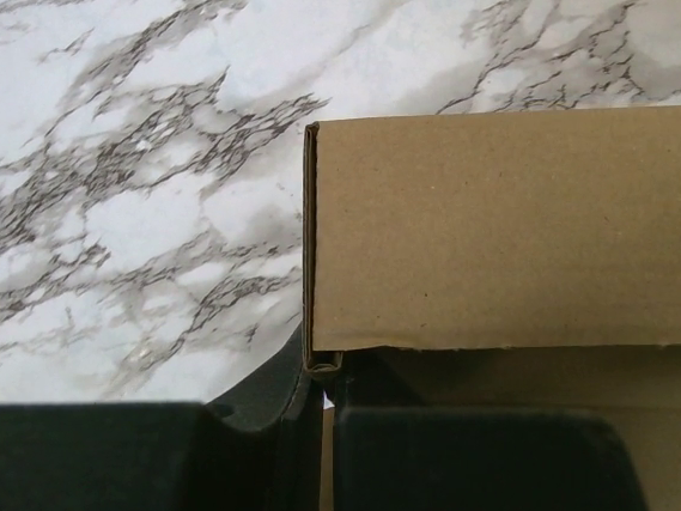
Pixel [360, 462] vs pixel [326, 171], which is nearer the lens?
pixel [360, 462]

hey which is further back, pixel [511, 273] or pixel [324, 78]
pixel [324, 78]

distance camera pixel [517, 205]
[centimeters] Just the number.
8.9

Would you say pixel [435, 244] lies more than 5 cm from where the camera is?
yes

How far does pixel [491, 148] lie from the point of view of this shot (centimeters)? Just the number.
9.4

